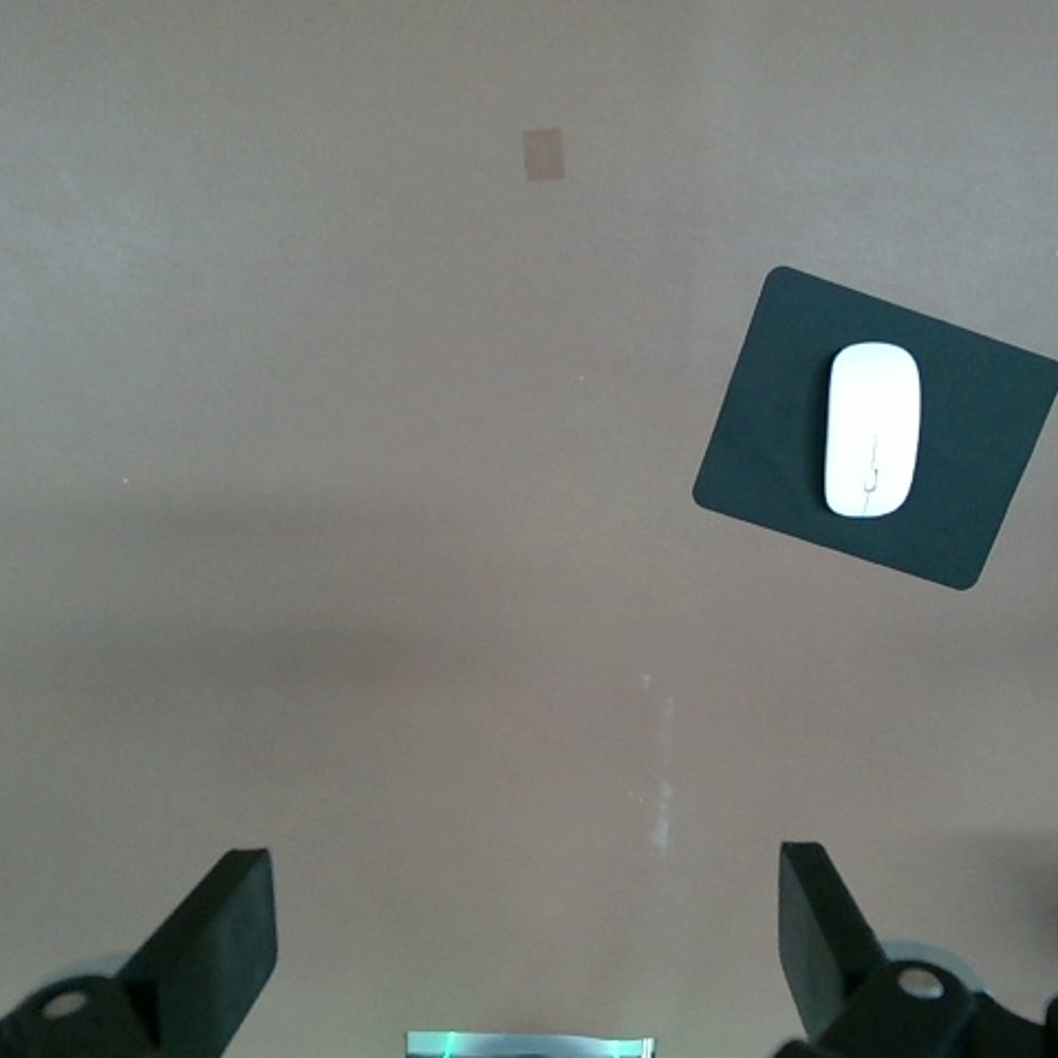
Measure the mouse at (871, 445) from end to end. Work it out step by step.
Physical size ≈ 11.2 cm
Opposite edges: (867, 515), (879, 342)
Apparent size = sqrt((879 - 867)^2 + (515 - 342)^2) = 173 px
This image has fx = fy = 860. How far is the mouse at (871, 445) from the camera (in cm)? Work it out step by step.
Depth = focal length * physical size / apparent size = 860 * 11.2 / 173 = 55.7 cm
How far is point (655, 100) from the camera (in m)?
0.524
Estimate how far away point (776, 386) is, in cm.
56.0
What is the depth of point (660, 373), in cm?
55.8
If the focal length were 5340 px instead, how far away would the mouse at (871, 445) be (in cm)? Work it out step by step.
Depth = focal length * physical size / apparent size = 5340 * 11.2 / 173 = 345.7 cm
